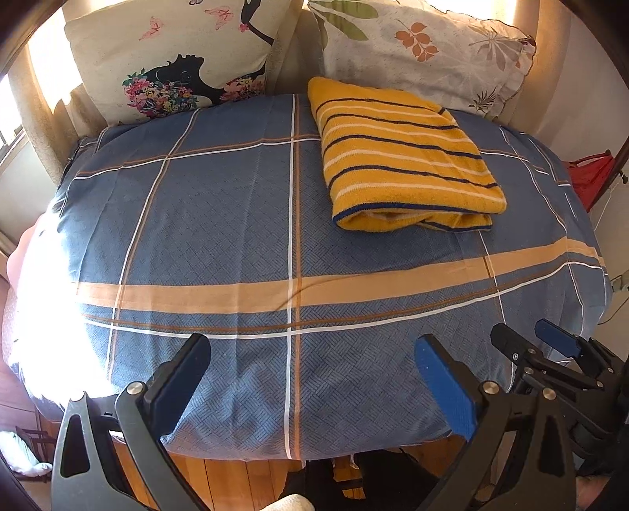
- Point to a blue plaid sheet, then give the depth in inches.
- (220,220), 9.0 in
